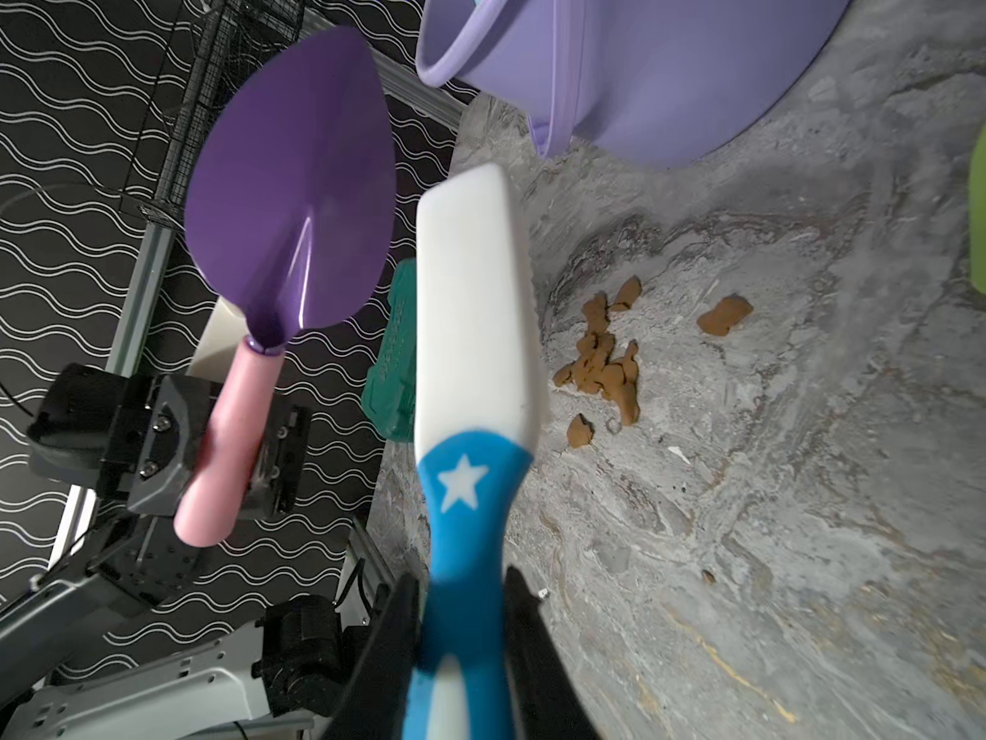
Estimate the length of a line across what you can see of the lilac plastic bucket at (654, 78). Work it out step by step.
True size ≈ 20.4 cm
Edge pixels: (425, 83), (793, 83)
Apparent size = 793 - 425 = 368 px
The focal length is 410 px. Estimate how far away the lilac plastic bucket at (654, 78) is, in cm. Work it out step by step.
Depth = focal length · true size / apparent size = 410 · 20.4 / 368 = 22.7 cm
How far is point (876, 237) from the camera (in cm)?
18.5
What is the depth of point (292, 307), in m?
0.154
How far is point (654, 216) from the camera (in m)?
0.300
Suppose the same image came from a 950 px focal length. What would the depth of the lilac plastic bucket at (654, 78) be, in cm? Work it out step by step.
Depth = focal length · true size / apparent size = 950 · 20.4 / 368 = 52.7 cm
